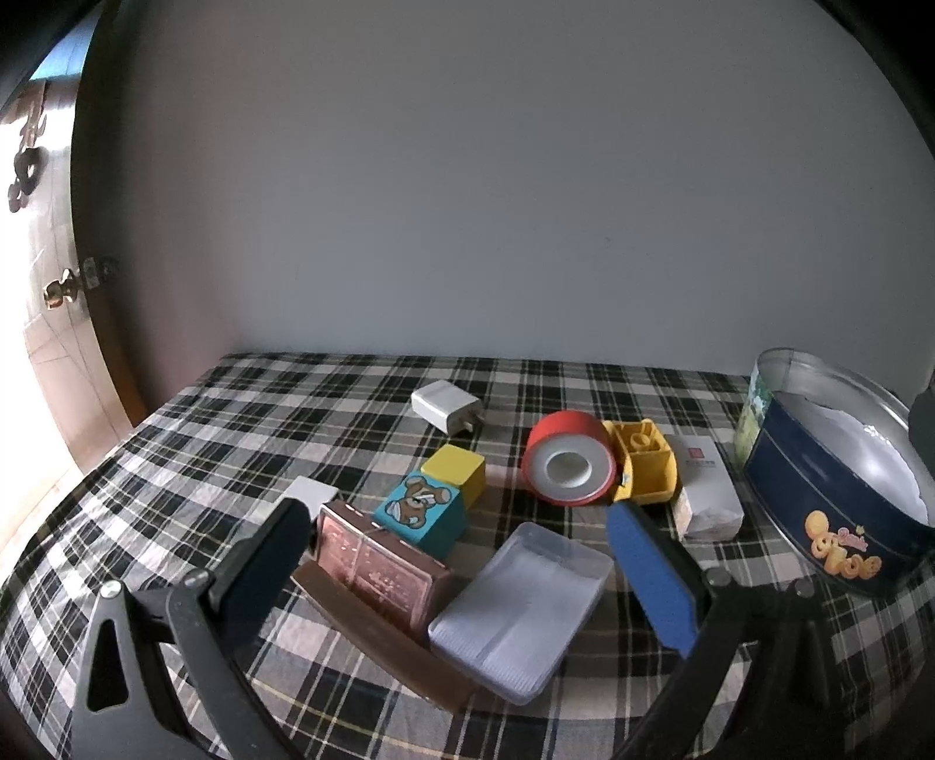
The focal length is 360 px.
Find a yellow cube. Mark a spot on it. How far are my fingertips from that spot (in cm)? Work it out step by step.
Where the fingertips would meet: at (456, 493), depth ≈ 13.1 cm
Yellow cube: at (453, 465), depth ≈ 21.0 cm
Forward = object depth - fingertip depth = 21.0 - 13.1 = 7.9 cm
Right of the fingertips ≈ -0.2 cm
Down from the fingertips ≈ 0.4 cm
Straight-line distance = √(forward² + right² + down²) = √(7.9² + (-0.2)² + 0.4²) = 7.9 cm
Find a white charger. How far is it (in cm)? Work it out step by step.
Pixel: (443, 404)
Edges: (419, 388), (474, 424)
Size in pixels = √((474 - 419)² + (424 - 388)²) = 66 px
Physical size ≈ 5.5 cm
Depth = focal length × physical size / size in pixels = 360 × 5.5 / 66 = 30.0 cm
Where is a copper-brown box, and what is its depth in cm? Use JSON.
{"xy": [397, 579], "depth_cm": 14.2}
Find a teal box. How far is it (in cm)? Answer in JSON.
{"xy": [423, 510], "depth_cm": 17.3}
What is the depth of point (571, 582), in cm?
14.6
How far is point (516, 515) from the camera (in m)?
0.209
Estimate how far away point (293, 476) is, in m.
0.242
